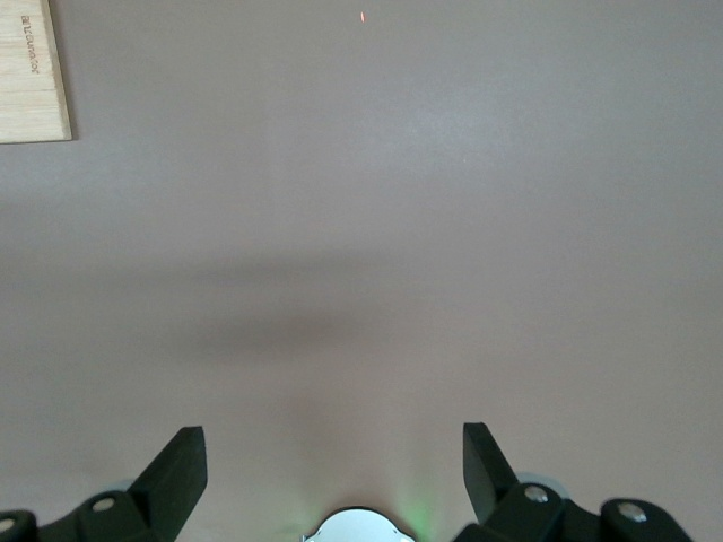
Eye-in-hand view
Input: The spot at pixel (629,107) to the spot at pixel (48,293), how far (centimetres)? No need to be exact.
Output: 88 centimetres
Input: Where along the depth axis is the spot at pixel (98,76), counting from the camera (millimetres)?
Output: 596 millimetres
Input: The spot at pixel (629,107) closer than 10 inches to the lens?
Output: No
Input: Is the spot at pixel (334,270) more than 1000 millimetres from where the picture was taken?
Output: No
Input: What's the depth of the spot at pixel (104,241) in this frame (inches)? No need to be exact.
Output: 25 inches
